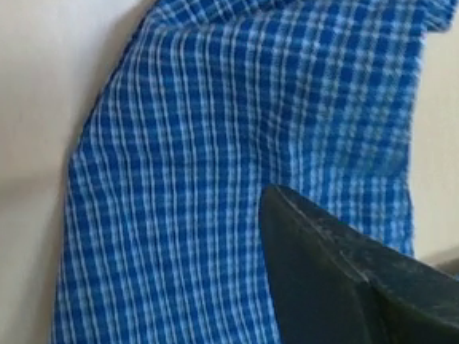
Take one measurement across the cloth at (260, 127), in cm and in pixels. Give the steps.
Physical span ~ 9.9 cm
Edges: (113, 75), (405, 178)
Apparent span = sqrt((405 - 113)**2 + (178 - 75)**2) = 310 px
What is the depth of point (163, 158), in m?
0.195
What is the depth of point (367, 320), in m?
0.082
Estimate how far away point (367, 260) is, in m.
0.094
